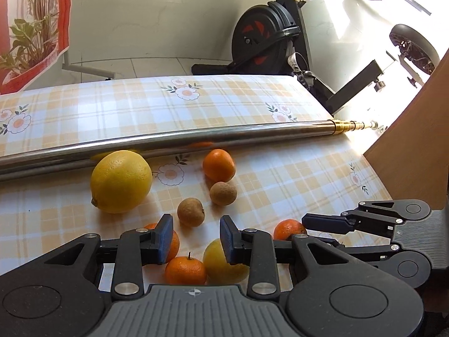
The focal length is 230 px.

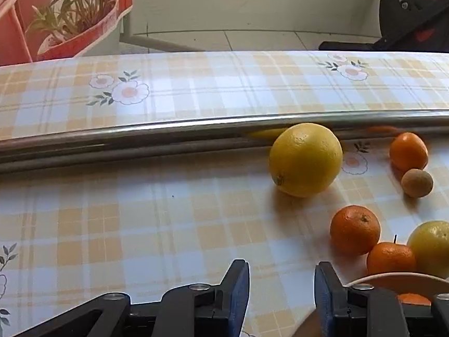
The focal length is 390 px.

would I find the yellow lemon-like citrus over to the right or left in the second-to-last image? left
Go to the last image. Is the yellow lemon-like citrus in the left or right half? right
